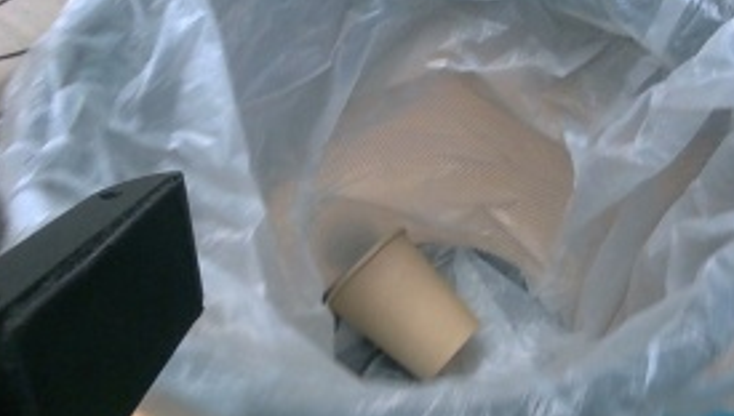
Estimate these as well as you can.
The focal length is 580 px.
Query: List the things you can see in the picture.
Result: There is a brown cup, a mesh bin with a translucent plastic liner, and a black gripper part.
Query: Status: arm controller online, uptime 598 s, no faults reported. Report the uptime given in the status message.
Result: 598 s
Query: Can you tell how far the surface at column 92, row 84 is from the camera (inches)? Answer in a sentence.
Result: I'd estimate 7.9 in.
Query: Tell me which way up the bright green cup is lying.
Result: The cup is brown rather than bright green, and it is lying on its side.
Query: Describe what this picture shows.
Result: A brown cup lies on its side in a bin lined with a translucent plastic bag, with a black gripper part at the left edge.
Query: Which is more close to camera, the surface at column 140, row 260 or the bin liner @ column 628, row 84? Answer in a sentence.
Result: The surface at column 140, row 260 is closest.
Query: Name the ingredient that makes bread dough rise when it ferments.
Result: Yeast
